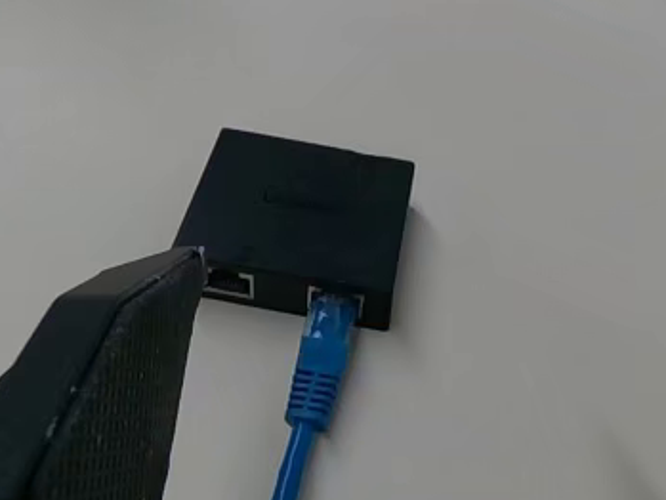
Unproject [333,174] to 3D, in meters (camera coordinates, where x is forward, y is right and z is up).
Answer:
(0.216, 0.000, 0.022)

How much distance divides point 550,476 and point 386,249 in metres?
0.071

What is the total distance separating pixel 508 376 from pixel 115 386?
149 millimetres

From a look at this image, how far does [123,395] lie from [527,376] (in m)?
0.150

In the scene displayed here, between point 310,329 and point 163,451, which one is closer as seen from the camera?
point 163,451

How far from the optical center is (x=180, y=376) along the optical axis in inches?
3.84

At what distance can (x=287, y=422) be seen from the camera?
0.188 metres

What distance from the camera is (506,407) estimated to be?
19.8cm

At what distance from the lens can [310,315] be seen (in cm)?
19.9

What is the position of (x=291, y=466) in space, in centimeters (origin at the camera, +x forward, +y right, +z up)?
(17.8, -0.9, -5.0)

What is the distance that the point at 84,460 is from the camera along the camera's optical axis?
0.219 ft

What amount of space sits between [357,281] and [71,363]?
131 millimetres

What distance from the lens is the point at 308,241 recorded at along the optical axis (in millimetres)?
203

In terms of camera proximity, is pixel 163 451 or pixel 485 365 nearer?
pixel 163 451

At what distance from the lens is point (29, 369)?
6.9 centimetres

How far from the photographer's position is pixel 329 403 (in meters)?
0.187

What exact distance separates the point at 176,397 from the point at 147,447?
1.3 centimetres

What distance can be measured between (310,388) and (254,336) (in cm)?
2.6

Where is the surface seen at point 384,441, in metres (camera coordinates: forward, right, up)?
(0.190, 0.013, -0.047)

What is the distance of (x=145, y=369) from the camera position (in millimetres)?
81
